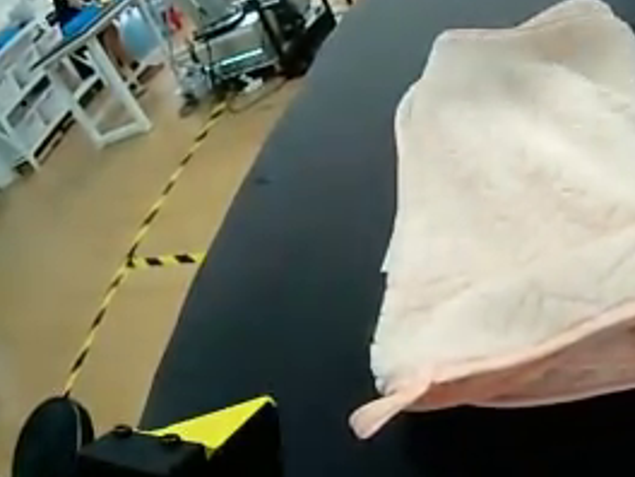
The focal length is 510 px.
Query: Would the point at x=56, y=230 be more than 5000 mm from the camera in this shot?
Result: No
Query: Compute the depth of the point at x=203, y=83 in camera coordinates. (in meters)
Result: The camera is 2.736 m from the point at x=203, y=83.
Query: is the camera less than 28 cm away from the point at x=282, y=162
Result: No
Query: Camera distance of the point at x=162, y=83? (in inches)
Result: Depth: 132.7 in.
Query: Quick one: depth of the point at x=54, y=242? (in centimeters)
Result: Looks like 250.0 cm.
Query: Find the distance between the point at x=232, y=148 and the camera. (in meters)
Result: 2.195 m or so.
